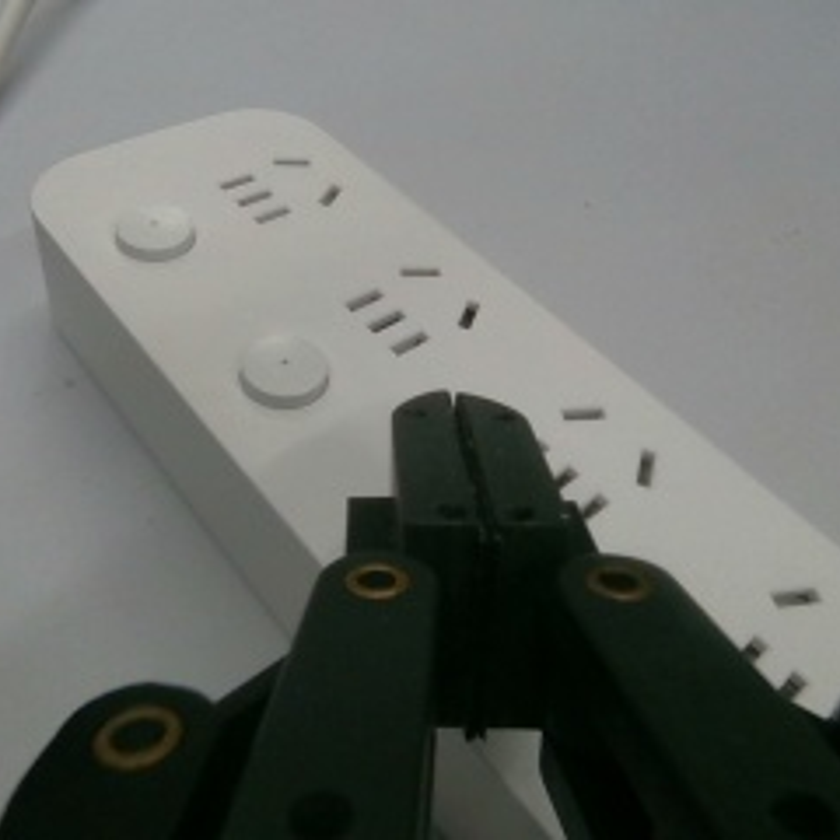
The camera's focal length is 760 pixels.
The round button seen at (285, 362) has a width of 14mm.
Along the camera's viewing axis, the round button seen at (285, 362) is 123mm out.
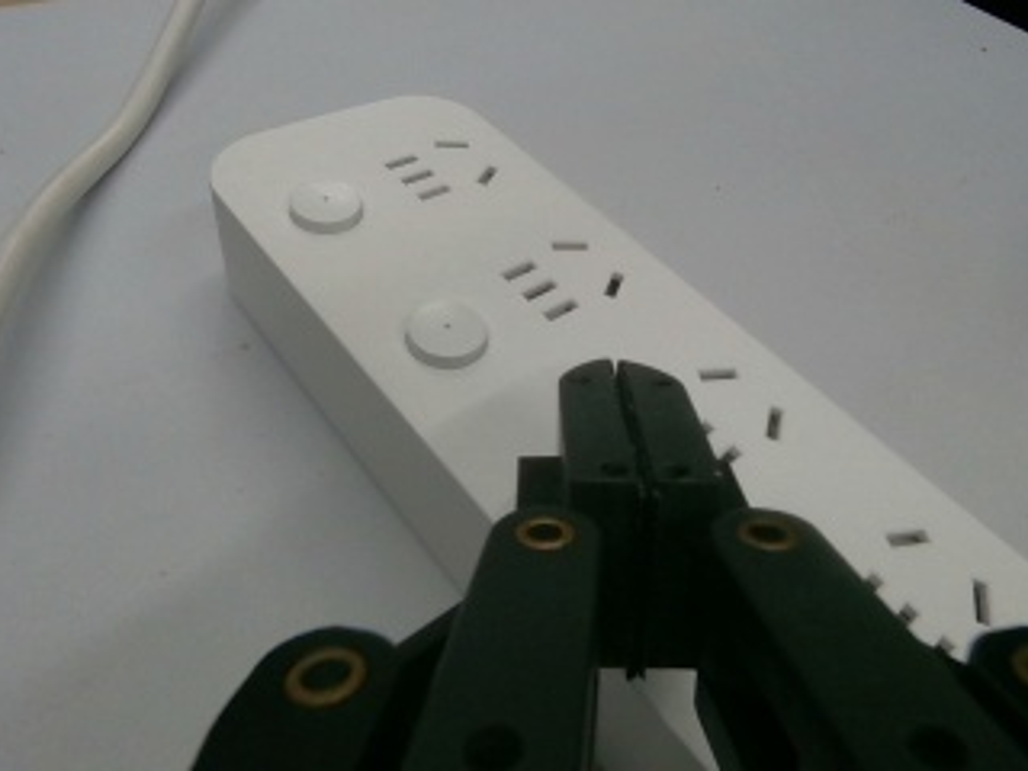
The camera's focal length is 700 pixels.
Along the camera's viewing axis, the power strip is 132mm out.
